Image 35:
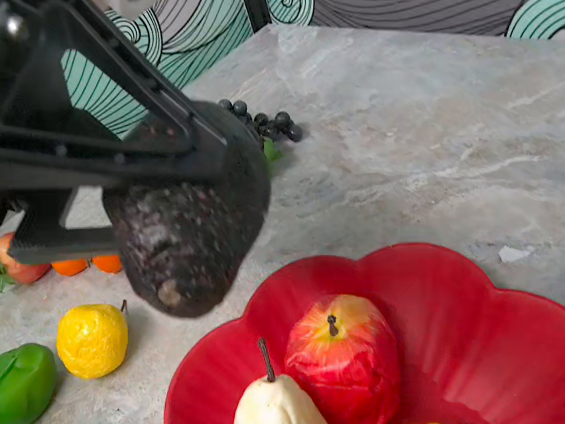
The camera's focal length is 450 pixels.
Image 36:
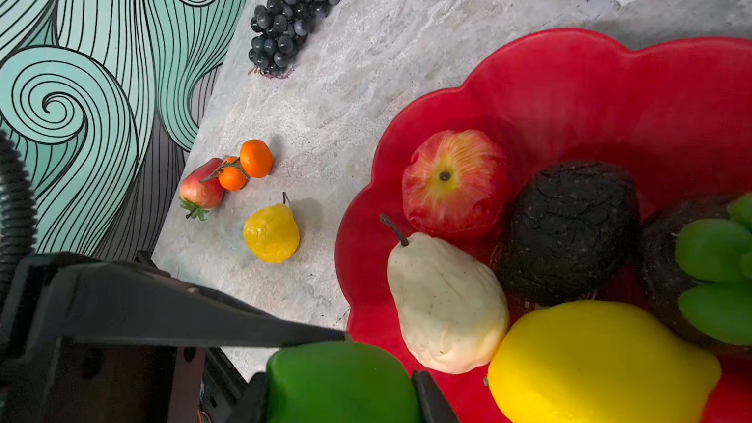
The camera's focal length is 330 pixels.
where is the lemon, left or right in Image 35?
Left.
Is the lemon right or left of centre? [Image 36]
Right.
